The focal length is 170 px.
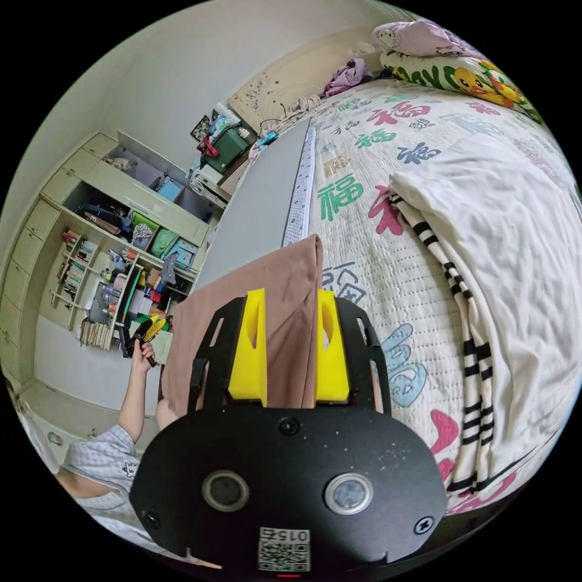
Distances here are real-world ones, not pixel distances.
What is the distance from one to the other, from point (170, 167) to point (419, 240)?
3311mm

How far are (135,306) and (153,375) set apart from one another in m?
1.176

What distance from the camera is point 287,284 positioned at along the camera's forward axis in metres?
0.290

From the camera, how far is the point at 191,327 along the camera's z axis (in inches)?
19.05

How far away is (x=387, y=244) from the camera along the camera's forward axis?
219mm

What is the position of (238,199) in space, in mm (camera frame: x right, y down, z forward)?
(-276, -523, 833)

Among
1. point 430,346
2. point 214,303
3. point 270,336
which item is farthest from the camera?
point 214,303

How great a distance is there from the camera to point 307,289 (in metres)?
0.267

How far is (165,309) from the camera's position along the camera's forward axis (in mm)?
2361

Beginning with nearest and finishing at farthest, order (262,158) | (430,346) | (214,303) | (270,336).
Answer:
(430,346)
(270,336)
(214,303)
(262,158)

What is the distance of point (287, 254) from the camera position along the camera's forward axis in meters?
0.315

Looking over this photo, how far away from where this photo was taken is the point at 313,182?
416 millimetres

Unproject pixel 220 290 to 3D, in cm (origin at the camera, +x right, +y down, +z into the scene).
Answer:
(-18.0, -1.0, 42.9)

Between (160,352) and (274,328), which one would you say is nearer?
(274,328)

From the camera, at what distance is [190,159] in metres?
1.769

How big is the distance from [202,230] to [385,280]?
3049mm

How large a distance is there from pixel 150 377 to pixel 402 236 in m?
3.353

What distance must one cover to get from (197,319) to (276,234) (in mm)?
339

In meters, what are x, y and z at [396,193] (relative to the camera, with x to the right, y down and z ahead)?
(0.174, -0.163, 0.212)

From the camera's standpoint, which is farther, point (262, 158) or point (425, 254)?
point (262, 158)

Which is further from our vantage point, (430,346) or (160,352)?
(160,352)

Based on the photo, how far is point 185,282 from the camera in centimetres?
221.9

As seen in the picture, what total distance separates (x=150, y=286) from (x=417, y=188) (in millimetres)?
3013
